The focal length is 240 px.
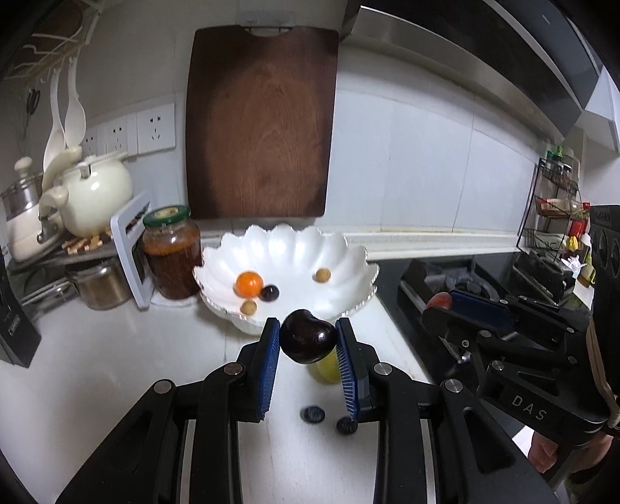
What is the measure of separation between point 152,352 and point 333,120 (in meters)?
0.48

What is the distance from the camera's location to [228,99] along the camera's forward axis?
0.32 m

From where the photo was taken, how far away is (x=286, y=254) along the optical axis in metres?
0.48

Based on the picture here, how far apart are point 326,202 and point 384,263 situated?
182 mm

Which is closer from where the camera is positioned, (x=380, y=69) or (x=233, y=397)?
(x=233, y=397)

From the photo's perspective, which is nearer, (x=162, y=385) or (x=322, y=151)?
(x=162, y=385)

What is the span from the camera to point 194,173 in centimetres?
37.8

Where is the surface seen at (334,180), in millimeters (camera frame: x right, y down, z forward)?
(55, -170, 470)

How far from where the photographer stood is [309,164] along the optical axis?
412mm

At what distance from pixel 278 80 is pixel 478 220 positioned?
0.68 meters

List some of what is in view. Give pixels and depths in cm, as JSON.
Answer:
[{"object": "scalloped white bowl", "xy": [341, 248], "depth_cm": 45.2}, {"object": "dark cherry", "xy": [307, 336], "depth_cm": 11.0}]

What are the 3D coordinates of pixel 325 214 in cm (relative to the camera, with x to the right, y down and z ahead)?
(3.9, -10.6, 50.6)

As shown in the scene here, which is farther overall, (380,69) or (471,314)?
(380,69)

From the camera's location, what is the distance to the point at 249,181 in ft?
1.34

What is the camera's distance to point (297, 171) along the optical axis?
1.365 ft

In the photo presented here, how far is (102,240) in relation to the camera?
270mm

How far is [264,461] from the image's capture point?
170 millimetres

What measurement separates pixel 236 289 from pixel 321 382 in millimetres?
208
